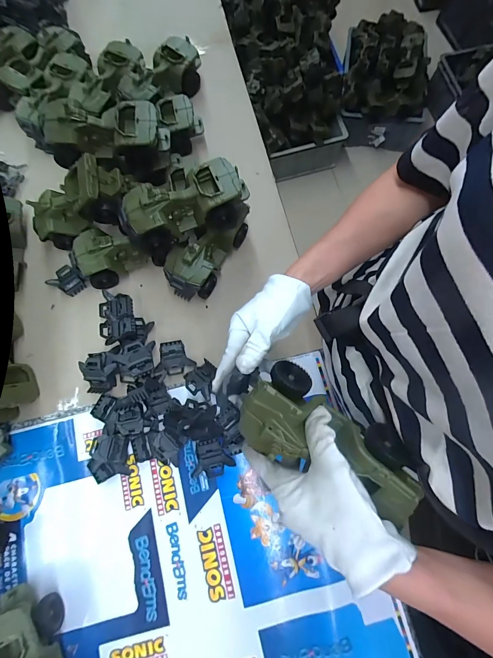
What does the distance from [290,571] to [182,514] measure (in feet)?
0.58

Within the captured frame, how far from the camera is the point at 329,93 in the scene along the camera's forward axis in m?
1.21

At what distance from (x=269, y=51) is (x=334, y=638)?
163.9 centimetres

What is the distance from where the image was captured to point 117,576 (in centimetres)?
46.0

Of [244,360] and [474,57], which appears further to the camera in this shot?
[474,57]

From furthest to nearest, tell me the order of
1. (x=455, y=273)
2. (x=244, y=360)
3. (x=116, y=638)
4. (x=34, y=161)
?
(x=34, y=161) > (x=116, y=638) > (x=244, y=360) > (x=455, y=273)

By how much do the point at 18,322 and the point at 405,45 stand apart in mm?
1578

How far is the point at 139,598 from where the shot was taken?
44.8 centimetres

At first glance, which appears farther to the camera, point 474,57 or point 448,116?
point 474,57

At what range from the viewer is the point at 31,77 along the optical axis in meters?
0.60

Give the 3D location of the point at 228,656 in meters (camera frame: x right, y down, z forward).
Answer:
(-0.025, 0.454, 0.430)

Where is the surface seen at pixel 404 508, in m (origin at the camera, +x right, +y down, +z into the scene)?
(0.139, 0.158, 0.273)

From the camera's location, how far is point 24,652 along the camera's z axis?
37.8 centimetres

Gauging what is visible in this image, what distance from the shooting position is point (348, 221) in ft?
1.14

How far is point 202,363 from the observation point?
1.679 feet

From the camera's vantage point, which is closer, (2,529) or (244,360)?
(244,360)

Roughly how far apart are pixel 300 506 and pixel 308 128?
1359 millimetres

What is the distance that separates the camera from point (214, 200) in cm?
44.5

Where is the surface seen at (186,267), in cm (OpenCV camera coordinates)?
(-9.5, -9.8, 49.5)

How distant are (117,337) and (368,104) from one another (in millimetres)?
1362

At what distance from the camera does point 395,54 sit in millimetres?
1169

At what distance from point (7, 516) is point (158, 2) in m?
1.14

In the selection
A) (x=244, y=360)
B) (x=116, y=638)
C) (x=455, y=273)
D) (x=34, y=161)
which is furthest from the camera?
(x=34, y=161)
